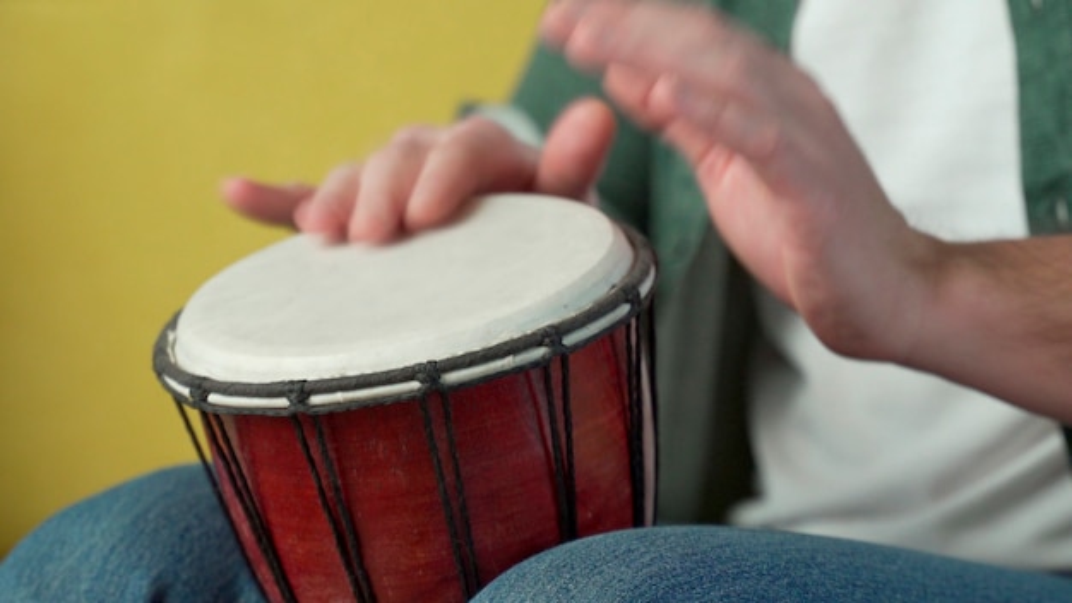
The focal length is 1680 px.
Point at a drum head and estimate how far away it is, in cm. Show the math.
Location: (401, 295)
Edge pixels: (172, 343), (631, 247)
Size in the image = sqrt((631 - 172)^2 + (343 - 247)^2) = 469 px
True size ≈ 19.5 cm
Depth = focal length * true size / size in the image = 1680 * 19.5 / 469 = 69.9 cm
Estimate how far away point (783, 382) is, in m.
0.961
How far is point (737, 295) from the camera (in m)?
0.962
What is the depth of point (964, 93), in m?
0.858
